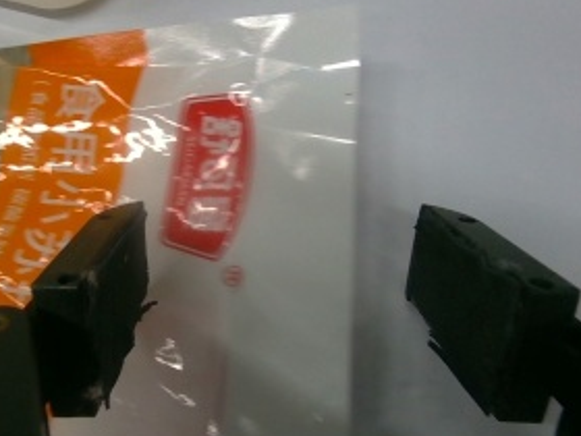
the bag at (84, 171) camera range (cm) ... 11.3
the surface at (156, 358) z-depth (cm) ... 9.2
measured depth of the surface at (306, 82) (cm) ... 11.8
